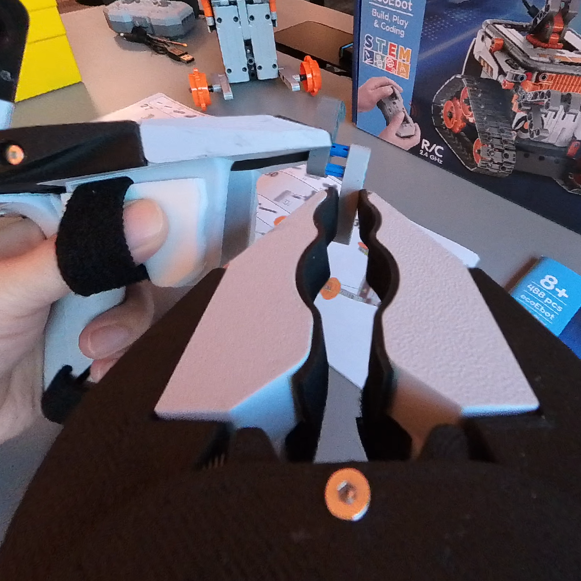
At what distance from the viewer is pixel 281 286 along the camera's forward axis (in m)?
0.092

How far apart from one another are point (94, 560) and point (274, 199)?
25.7 cm

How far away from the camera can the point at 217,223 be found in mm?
148

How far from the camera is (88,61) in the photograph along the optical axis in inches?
18.46

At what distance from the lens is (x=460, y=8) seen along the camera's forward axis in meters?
0.210

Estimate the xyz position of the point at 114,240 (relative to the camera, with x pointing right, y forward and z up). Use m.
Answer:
(-0.056, 0.136, 0.018)

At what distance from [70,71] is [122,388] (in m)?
0.472

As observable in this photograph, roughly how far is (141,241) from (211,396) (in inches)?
3.28

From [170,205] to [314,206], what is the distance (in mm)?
56

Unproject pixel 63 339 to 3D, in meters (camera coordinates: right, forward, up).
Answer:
(-0.087, 0.176, -0.016)

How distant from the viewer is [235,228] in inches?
6.83

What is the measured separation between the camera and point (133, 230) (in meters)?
0.139

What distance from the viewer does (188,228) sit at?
143 millimetres

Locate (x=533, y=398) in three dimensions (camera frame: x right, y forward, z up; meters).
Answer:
(0.041, 0.064, -0.018)

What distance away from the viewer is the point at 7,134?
0.127 metres

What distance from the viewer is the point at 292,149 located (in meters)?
0.140
